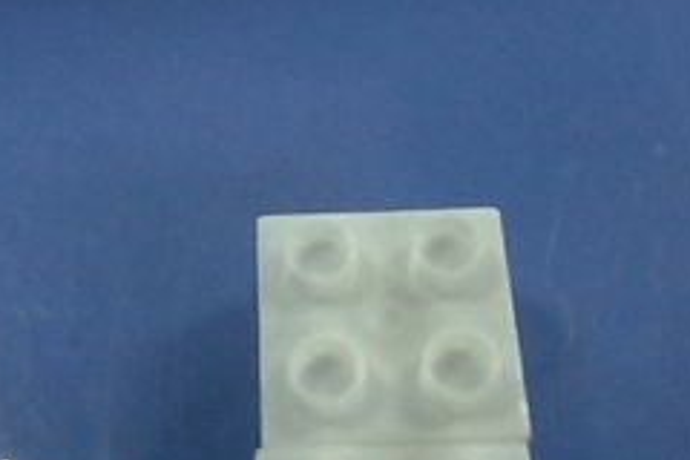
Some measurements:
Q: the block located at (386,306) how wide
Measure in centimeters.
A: 3.2
